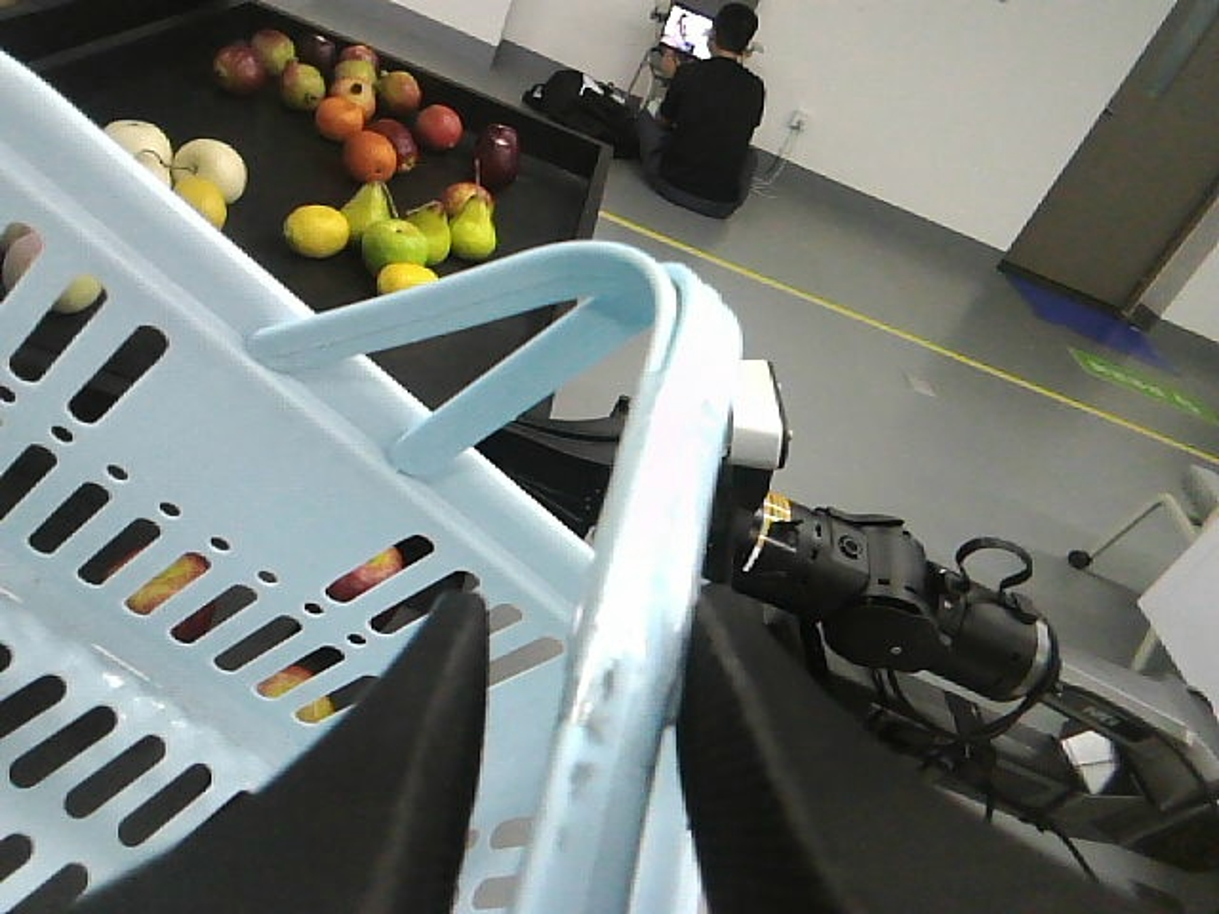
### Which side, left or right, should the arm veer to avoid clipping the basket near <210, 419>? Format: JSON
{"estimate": "right"}

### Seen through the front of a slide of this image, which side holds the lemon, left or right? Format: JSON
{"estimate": "left"}

